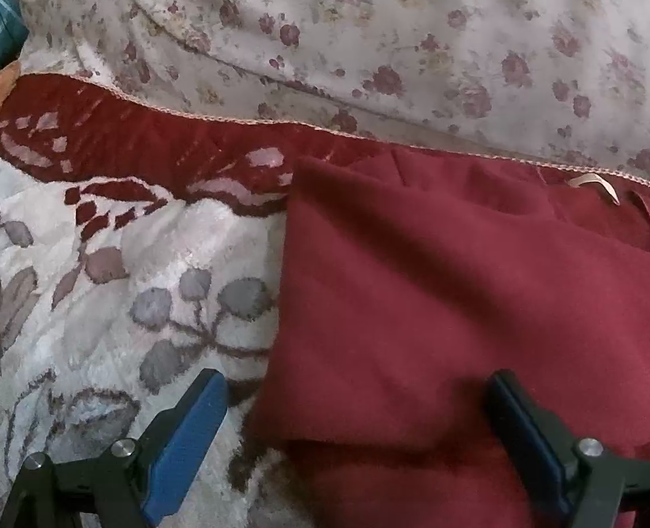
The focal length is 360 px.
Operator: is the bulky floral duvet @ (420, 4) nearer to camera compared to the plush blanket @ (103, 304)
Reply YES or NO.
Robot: NO
